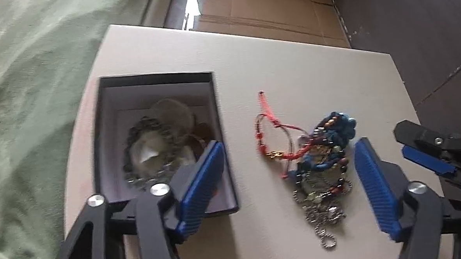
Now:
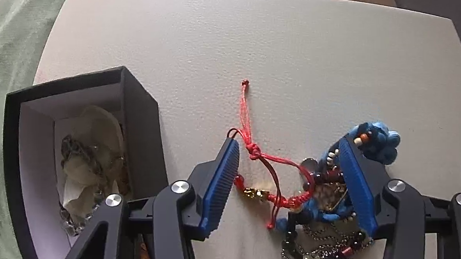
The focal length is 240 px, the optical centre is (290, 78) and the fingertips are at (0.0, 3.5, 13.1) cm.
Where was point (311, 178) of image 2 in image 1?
[307, 141]
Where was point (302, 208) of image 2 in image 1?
[304, 159]
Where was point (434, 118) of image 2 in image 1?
[379, 115]
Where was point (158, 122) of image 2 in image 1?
[218, 112]
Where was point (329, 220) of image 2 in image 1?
[321, 168]
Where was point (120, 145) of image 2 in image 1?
[190, 124]
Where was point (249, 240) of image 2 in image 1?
[271, 188]
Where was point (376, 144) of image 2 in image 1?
[341, 124]
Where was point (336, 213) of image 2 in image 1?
[325, 163]
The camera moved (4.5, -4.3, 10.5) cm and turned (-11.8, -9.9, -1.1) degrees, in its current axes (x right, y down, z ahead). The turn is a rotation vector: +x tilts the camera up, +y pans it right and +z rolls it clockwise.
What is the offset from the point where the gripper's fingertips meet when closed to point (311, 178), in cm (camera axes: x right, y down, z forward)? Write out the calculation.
Match in image 1: (307, 141)
Lens distortion: small
Without the rotation = (307, 141) rotated by (11.8, 9.9, 1.1) degrees = (348, 92)
Disparity in y = 92 - 178 = -86 px
Pixels from centre = 92 - 78 = 14 px
Depth = (focal length · move down - pixels from centre · move ahead) / disparity = (240 · (-4.3) - 14 · 10.5) / (-86) = (-1032 - 147) / (-86) = -1179 / (-86) = 13.7 cm
Right of the camera ≈ 1.3 cm
Down from the camera ≈ 6.1 cm
From the fingertips = (right, down, depth) - fingertips = (1.3, 6.1, 13.7) - (0.0, 3.5, 13.1) = (1.3, 2.6, 0.6) cm
If I closed now, would that point be between the fingertips? no
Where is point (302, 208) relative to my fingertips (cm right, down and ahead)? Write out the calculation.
Match in image 1: (304, 159)
Lens distortion: too large to triangulate
Depth by eye ≈ 12.6 cm
Right of the camera ≈ 0.7 cm
Down from the camera ≈ 7.6 cm
From the fingertips = (right, down, depth) - fingertips = (0.7, 7.6, 12.6) - (0.0, 3.5, 13.1) = (0.7, 4.1, -0.5) cm
If I closed now, would that point be between the fingertips? no
